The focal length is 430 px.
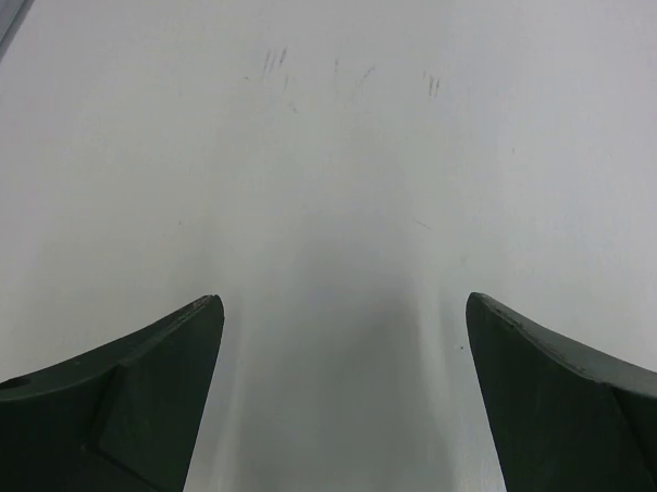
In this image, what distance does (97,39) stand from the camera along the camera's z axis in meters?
0.264

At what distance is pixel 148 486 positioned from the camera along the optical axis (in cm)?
9.6

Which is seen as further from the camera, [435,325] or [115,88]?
[115,88]

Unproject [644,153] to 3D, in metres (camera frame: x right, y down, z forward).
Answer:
(0.163, -0.048, 0.214)

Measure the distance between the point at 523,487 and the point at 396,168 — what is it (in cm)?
15.2

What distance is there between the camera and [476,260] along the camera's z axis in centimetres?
19.3

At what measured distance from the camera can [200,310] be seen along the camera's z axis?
12.9 cm

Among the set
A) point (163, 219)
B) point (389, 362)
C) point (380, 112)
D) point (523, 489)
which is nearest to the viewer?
point (523, 489)

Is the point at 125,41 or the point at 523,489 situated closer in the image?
the point at 523,489

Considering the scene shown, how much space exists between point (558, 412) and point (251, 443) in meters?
0.121

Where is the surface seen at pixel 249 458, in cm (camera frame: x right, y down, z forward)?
(-3.1, 8.3, 16.3)

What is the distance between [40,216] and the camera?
0.213 meters

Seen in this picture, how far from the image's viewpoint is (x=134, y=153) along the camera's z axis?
0.226m

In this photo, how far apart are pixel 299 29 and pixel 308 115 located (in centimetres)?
6.8

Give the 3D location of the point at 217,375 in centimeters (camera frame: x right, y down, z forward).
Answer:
(-4.6, 5.4, 17.7)

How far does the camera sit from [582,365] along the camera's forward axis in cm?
8.1

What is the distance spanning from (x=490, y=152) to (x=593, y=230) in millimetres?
62

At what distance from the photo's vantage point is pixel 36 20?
27.3cm

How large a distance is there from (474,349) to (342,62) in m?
0.184

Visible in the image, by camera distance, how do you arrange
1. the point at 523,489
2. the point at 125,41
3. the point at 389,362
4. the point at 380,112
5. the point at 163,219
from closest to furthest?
the point at 523,489, the point at 389,362, the point at 163,219, the point at 380,112, the point at 125,41

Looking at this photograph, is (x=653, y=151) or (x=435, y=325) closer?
(x=435, y=325)

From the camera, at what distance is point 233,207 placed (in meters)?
0.210

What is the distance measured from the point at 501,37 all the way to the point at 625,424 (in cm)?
25.1
